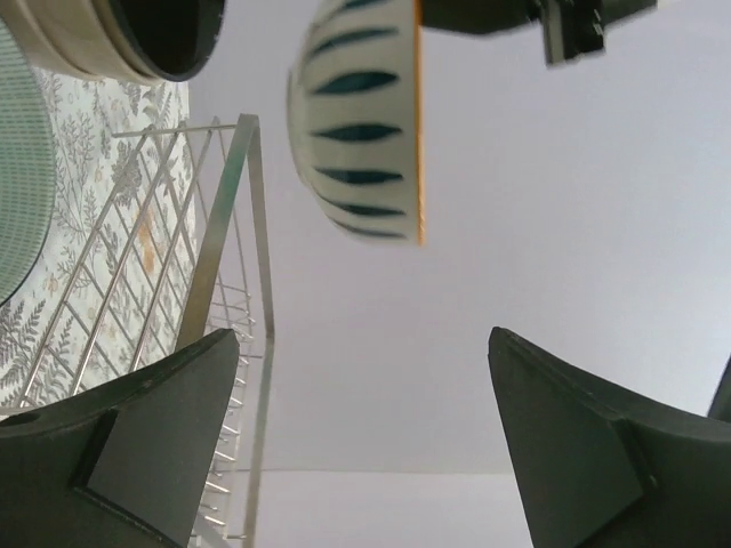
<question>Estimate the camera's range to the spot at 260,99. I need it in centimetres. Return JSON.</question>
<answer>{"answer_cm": 60.5}</answer>
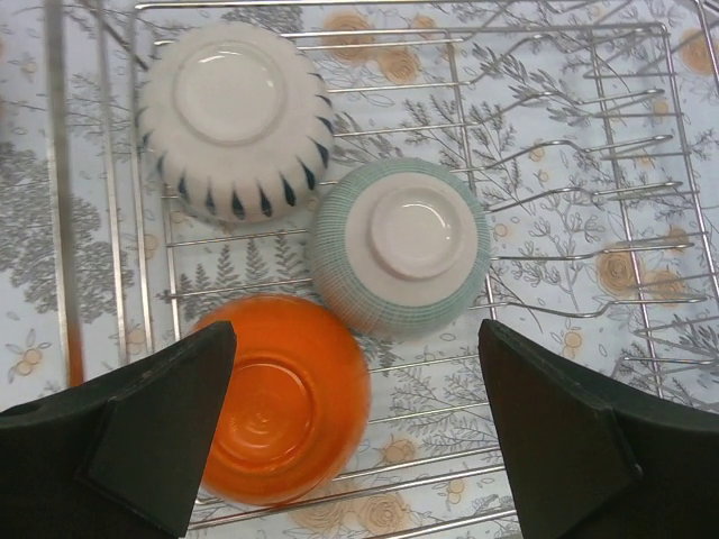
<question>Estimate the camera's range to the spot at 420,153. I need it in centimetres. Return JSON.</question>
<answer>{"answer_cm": 31.3}</answer>
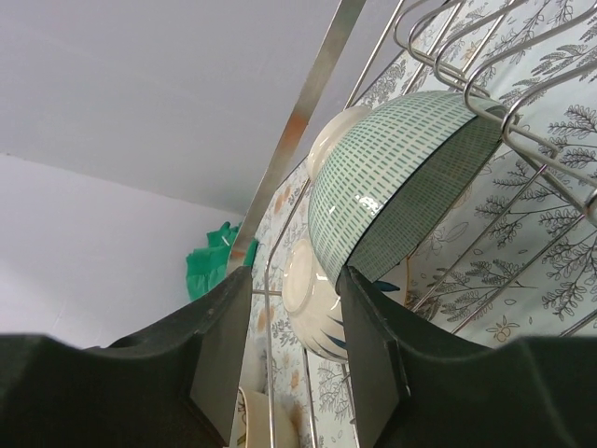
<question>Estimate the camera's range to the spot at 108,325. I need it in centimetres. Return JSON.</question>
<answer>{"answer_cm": 74.2}</answer>
